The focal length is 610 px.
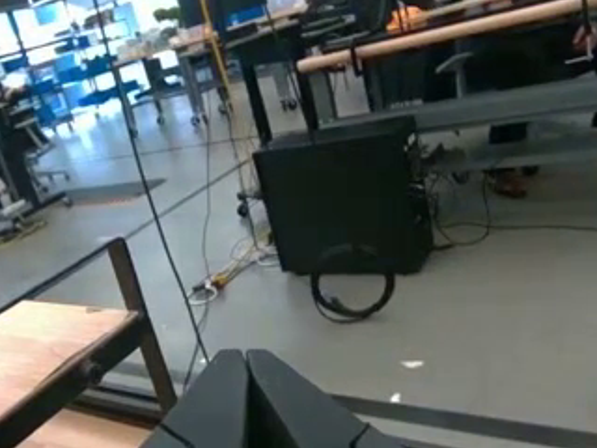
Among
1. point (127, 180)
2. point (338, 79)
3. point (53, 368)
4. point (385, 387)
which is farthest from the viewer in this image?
point (127, 180)

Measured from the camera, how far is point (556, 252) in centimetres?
250.6

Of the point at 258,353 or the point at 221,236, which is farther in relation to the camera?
the point at 221,236

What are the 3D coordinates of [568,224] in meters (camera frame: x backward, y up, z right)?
(-2.728, -0.012, 1.095)

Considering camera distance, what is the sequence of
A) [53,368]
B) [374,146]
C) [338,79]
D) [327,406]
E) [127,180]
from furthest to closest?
[127,180] → [338,79] → [374,146] → [53,368] → [327,406]

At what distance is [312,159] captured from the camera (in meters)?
2.40

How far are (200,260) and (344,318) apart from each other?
37.78 inches

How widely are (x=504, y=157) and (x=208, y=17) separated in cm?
150.1

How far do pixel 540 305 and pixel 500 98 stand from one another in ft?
2.57

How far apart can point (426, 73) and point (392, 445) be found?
2651 millimetres

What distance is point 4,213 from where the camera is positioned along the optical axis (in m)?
4.17

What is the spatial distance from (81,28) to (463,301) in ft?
12.49

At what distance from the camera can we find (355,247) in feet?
8.04

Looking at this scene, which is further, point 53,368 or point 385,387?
point 385,387

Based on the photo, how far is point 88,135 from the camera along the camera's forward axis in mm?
4888

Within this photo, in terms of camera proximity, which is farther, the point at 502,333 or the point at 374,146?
the point at 374,146

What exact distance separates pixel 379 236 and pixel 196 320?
0.81 m

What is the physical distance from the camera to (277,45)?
300.5cm

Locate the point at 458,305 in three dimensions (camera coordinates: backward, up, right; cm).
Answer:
(-226.8, -29.5, 55.6)

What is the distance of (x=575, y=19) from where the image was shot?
92.27 inches

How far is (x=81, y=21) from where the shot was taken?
15.486 feet

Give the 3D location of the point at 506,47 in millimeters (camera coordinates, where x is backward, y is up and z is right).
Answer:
(-2461, 651, 754)

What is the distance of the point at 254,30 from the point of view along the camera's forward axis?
2.99 m
